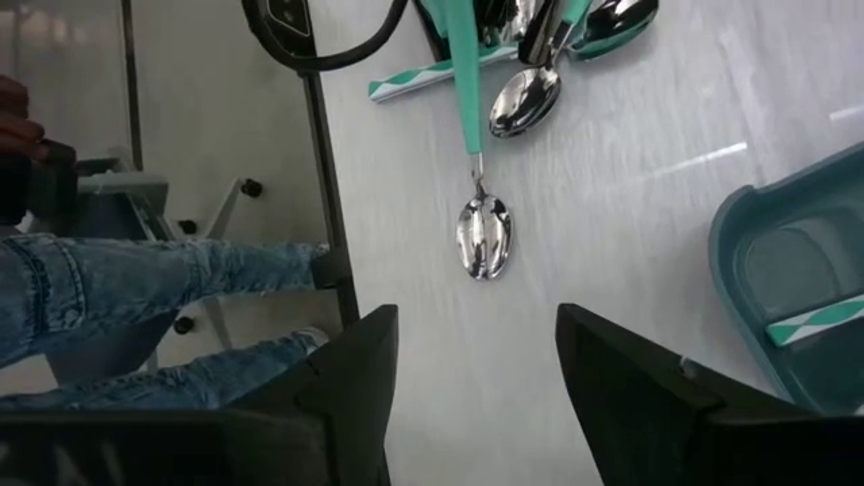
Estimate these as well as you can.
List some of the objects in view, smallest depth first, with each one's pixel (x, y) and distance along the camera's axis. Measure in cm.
- teal plastic tray: [791, 246]; 22.5 cm
- silver spoon: [612, 24]; 25.3 cm
- silver spoon: [527, 99]; 27.7 cm
- silver spoon: [483, 226]; 28.8 cm

